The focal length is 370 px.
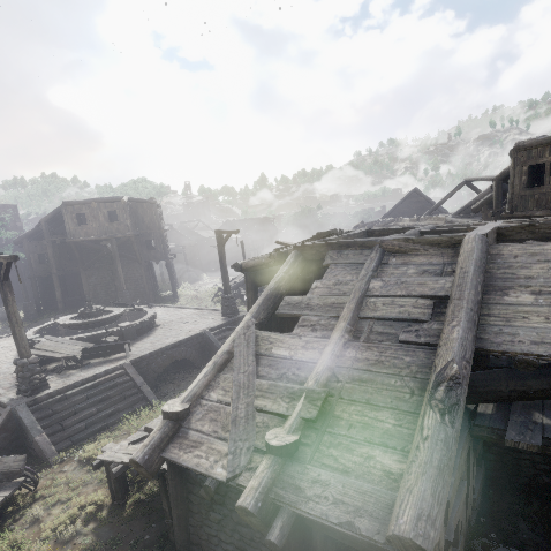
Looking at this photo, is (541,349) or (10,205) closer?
(541,349)

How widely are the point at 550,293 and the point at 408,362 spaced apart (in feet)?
8.77

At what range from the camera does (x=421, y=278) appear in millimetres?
7322

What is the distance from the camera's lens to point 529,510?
279 inches

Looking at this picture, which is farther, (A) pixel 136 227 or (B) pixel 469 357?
(A) pixel 136 227

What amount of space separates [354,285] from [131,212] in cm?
3076

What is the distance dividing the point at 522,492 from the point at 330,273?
6.66 m

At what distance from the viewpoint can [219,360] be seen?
25.6ft

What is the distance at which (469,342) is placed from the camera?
215 inches

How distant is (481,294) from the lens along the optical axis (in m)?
6.31

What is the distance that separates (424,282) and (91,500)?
9.66 m

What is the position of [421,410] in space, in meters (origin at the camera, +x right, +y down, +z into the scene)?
(2.08, 1.93, 4.95)

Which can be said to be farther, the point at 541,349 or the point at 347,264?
the point at 347,264

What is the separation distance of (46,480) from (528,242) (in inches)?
535

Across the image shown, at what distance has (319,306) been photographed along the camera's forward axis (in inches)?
318

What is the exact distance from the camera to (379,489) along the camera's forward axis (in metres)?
4.45

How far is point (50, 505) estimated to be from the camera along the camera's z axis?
30.6 feet

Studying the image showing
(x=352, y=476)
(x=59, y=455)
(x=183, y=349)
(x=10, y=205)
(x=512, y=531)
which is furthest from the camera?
(x=10, y=205)

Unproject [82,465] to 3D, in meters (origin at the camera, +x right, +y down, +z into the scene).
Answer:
(-5.71, 5.69, 10.93)

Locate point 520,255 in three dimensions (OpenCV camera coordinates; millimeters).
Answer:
(4744, -372, 6864)

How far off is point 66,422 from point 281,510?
1036cm

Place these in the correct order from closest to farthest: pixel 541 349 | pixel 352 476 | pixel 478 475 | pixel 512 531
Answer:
pixel 352 476 < pixel 541 349 < pixel 512 531 < pixel 478 475

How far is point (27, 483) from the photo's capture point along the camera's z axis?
9.95 metres
